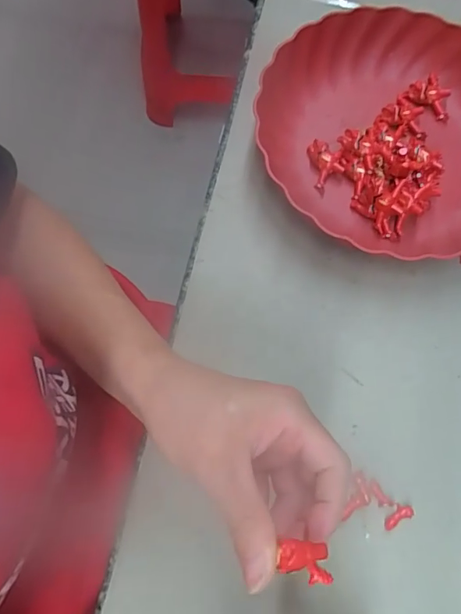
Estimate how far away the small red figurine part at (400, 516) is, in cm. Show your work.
Edge pixels: (384, 526), (412, 508)
Actual size ≈ 2.5 cm
Apparent size = √((412 - 384)² + (526 - 508)²) = 33 px
Focal length ≈ 450 px
Distance = focal length · actual size / apparent size = 450 · 2.5 / 33 = 34.1 cm
